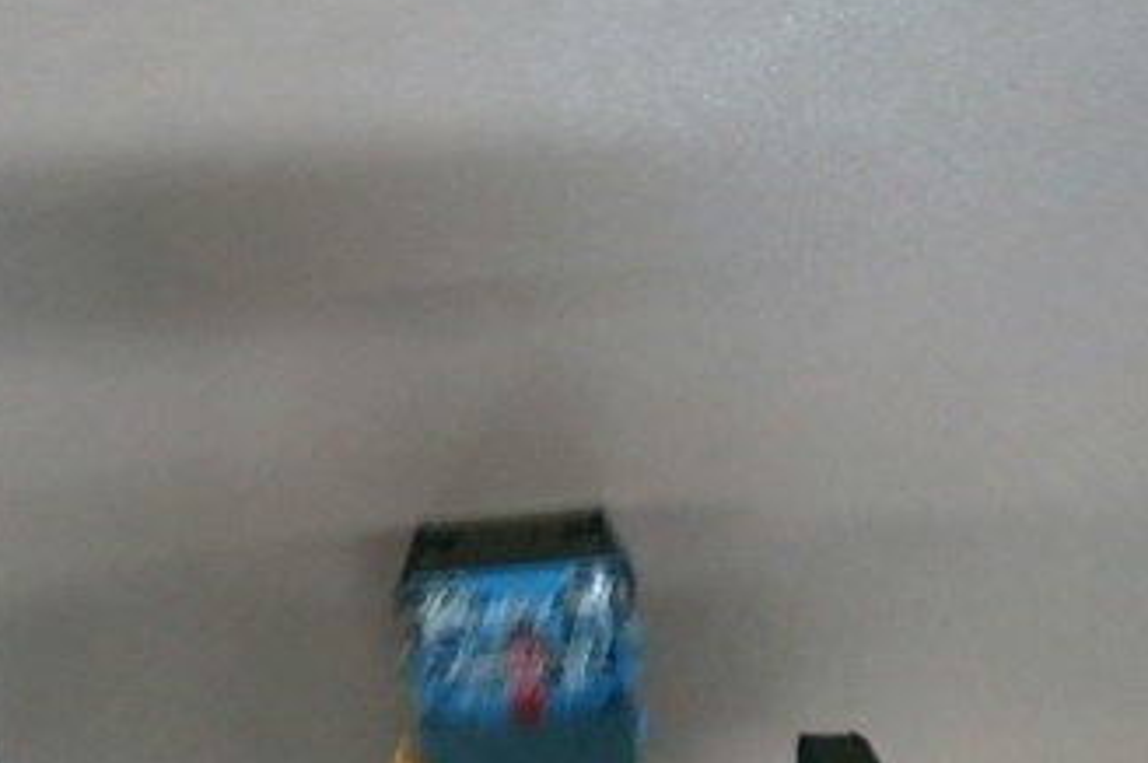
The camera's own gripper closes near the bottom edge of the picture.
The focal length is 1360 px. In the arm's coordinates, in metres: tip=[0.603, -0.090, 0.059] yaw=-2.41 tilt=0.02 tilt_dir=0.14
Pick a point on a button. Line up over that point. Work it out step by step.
Button: pixel (526, 747)
Going straight down, the gripper lands at: (415, 656)
Offset right in the picture: about 0.017 m
Offset up in the picture: about -0.014 m
Picture right, in the arm's axes = (cos(yaw), sin(yaw)) = (cos(-2.41), sin(-2.41)) = (-0.744, -0.668)
Picture up, in the arm's axes = (-sin(yaw), cos(yaw)) = (0.668, -0.744)
Move = offset right * picture right + offset up * picture up = 0.017 * (-0.744, -0.668) + (-0.014) * (0.668, -0.744) = (-0.022, -0.001) m
Target = tip + move = (0.603, -0.090) + (-0.022, -0.001) = (0.581, -0.091) m
Length of the move = sqrt((-0.022)^2 + (-0.001)^2) = 0.022 m
Lined up before the move (within 0.02 m)? 0.022 >= 0.02, so no
